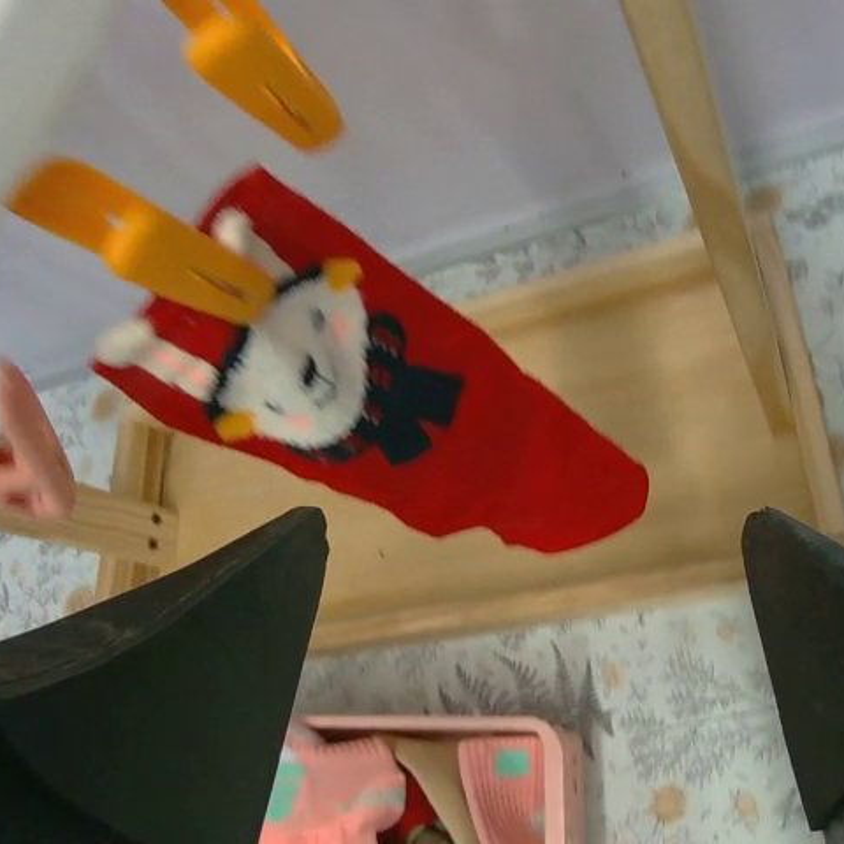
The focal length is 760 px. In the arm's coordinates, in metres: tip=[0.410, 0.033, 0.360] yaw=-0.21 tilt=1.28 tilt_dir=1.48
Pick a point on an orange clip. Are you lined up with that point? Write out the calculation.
Orange clip: pixel (155, 250)
Where the gripper would land if lowered vertically: (764, 664)
Gap right in the picture ~ -0.067 m
Gap up in the picture ~ 0.053 m
Picture right, in the arm's axes = (cos(yaw), sin(yaw)) = (cos(-0.21), sin(-0.21)) = (0.978, -0.208)
Picture up, in the arm's axes = (-sin(yaw), cos(yaw)) = (0.208, 0.978)
Move = gap right * picture right + gap up * picture up = -0.067 * (0.978, -0.208) + 0.053 * (0.208, 0.978) = (-0.055, 0.066) m
Target = tip + move = (0.410, 0.033) + (-0.055, 0.066) = (0.355, 0.099) m
Distance to move = sqrt((-0.055)**2 + 0.066**2) = 0.086 m
Lined up (within 0.02 m)? 0.086 >= 0.02, so no
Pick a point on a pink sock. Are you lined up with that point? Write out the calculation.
Pink sock: pixel (502, 772)
Where the gripper would land if lowered vertically: (764, 664)
Gap right in the picture ~ -0.148 m
Gap up in the picture ~ -0.060 m
Picture right, in the arm's axes = (cos(yaw), sin(yaw)) = (cos(-0.21), sin(-0.21)) = (0.978, -0.208)
Picture up, in the arm's axes = (-sin(yaw), cos(yaw)) = (0.208, 0.978)
Move = gap right * picture right + gap up * picture up = -0.148 * (0.978, -0.208) + (-0.060) * (0.208, 0.978) = (-0.157, -0.028) m
Target = tip + move = (0.410, 0.033) + (-0.157, -0.028) = (0.253, 0.005) m
Distance to move = sqrt((-0.157)**2 + (-0.028)**2) = 0.159 m
Lined up (within 0.02 m)? 0.159 >= 0.02, so no
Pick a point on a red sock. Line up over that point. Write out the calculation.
Red sock: pixel (440, 438)
Where the gripper would land if lowered vertically: (764, 664)
Gap right in the picture ~ -0.069 m
Gap up in the picture ~ 0.057 m
Picture right, in the arm's axes = (cos(yaw), sin(yaw)) = (cos(-0.21), sin(-0.21)) = (0.978, -0.208)
Picture up, in the arm's axes = (-sin(yaw), cos(yaw)) = (0.208, 0.978)
Move = gap right * picture right + gap up * picture up = -0.069 * (0.978, -0.208) + 0.057 * (0.208, 0.978) = (-0.056, 0.070) m
Target = tip + move = (0.410, 0.033) + (-0.056, 0.070) = (0.354, 0.103) m
Distance to move = sqrt((-0.056)**2 + 0.070**2) = 0.090 m
Already lined up (within 0.02 m)? 0.090 >= 0.02, so no
